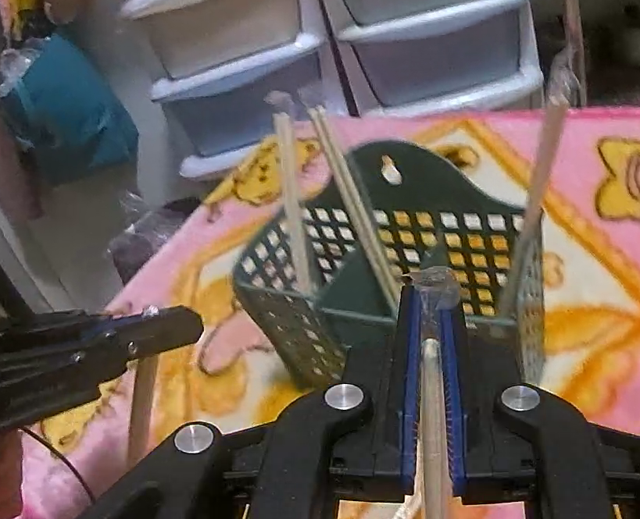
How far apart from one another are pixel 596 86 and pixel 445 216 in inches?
33.11

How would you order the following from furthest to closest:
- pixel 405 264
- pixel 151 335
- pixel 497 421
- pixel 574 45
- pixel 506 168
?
1. pixel 574 45
2. pixel 506 168
3. pixel 405 264
4. pixel 151 335
5. pixel 497 421

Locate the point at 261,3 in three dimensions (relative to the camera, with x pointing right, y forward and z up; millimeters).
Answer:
(-115, 718, 417)

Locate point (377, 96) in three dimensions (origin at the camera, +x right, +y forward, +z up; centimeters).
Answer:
(9.7, 82.0, 29.1)

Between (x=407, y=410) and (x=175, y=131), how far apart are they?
0.924m

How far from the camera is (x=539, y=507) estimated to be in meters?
0.060

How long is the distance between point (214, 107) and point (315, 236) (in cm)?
59.5

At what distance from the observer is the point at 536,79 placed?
0.742 meters

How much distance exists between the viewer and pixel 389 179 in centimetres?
27.4

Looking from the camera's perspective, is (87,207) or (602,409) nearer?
(602,409)

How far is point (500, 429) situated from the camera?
0.257ft

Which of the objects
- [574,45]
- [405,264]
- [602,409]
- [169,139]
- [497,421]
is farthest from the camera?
[169,139]

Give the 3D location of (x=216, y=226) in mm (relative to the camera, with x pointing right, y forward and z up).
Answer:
(-131, 595, 38)

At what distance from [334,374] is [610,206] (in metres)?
0.287

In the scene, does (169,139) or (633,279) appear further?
(169,139)

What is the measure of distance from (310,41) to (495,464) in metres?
0.779

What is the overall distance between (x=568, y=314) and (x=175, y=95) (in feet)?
2.406

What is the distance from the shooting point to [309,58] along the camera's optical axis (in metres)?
0.784

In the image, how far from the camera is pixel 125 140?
3.710 ft

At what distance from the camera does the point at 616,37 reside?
2.747 ft

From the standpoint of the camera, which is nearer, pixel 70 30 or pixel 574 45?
pixel 574 45

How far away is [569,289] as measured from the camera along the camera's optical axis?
32.9 cm

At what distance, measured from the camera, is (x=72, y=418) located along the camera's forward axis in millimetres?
406
